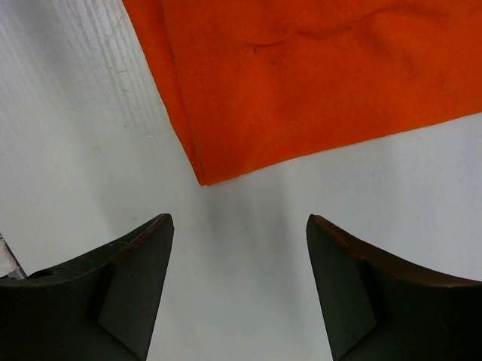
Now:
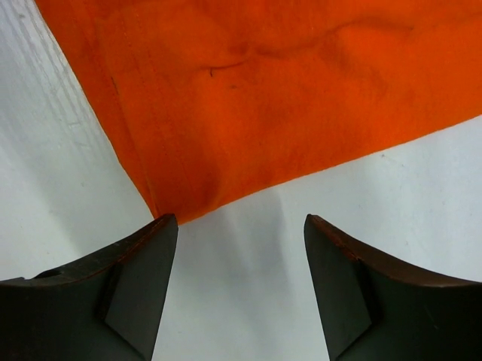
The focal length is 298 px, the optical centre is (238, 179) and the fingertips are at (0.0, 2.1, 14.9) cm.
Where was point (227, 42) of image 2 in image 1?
[272, 23]
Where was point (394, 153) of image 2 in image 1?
[421, 135]
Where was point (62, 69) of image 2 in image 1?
[116, 23]
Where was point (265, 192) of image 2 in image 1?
[295, 161]
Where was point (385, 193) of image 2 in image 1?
[410, 173]
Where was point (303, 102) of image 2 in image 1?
[336, 81]
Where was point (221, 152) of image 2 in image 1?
[258, 121]
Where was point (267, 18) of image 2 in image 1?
[309, 2]
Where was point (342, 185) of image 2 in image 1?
[367, 161]
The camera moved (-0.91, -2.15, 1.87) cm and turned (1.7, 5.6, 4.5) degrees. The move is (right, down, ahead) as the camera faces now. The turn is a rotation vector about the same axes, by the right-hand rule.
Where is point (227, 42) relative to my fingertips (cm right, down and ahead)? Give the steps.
Match in image 1: (272, 23)
Lens distortion: too large to triangulate
Depth ≈ 14.9 cm
Right of the camera = (x - centre x) * depth / focal length = (227 - 238) * 14.9 / 298 = -0.6 cm
Down from the camera = (y - centre y) * depth / focal length = (42 - 179) * 14.9 / 298 = -6.8 cm
From the fingertips = (right, down, depth) - fingertips = (-0.6, -6.8, 14.9) - (0.0, 2.1, 14.9) = (-0.6, -8.9, 0.0) cm
Between the fingers? no
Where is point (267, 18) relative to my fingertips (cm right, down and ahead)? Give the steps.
Match in image 1: (309, 2)
Lens distortion: small
Corrected for the turn = (309, 2) rotated by (-1.7, -5.6, -4.5) degrees = (265, 13)
Disparity in y = 13 - 18 = -5 px, too small to triangulate
Depth ≈ 15.0 cm
Right of the camera = (x - centre x) * depth / focal length = (267 - 238) * 15.0 / 298 = 1.5 cm
Down from the camera = (y - centre y) * depth / focal length = (18 - 179) * 15.0 / 298 = -8.1 cm
From the fingertips = (right, down, depth) - fingertips = (1.5, -8.1, 15.0) - (0.0, 2.1, 14.9) = (1.5, -10.2, 0.1) cm
Between the fingers? no
